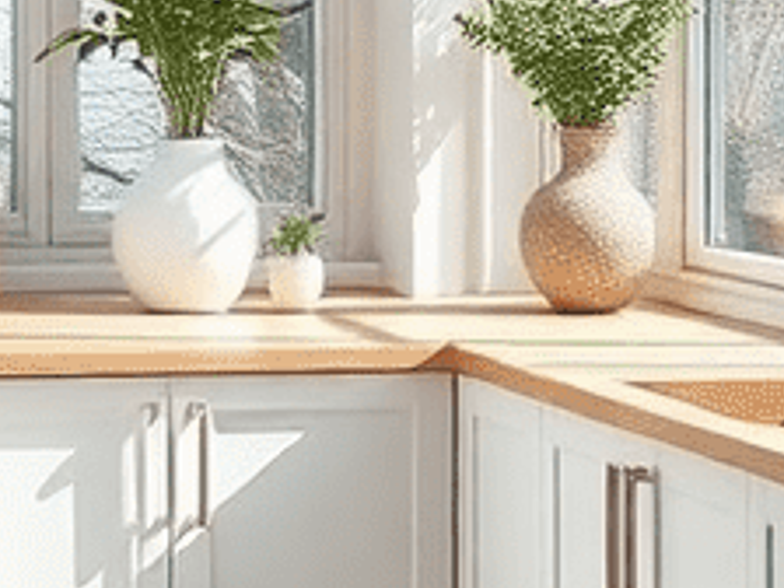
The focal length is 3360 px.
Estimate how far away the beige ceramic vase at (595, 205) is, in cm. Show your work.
Endpoints: (586, 126), (586, 313)
Physical size ≈ 26.9 cm
Size in pixels = 313 - 126 = 187 px
Depth = focal length * physical size / size in pixels = 3360 * 26.9 / 187 = 483.3 cm
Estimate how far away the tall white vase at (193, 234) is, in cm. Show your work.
Endpoints: (184, 138), (184, 312)
Physical size ≈ 26.0 cm
Size in pixels = 312 - 138 = 174 px
Depth = focal length * physical size / size in pixels = 3360 * 26.0 / 174 = 502.1 cm
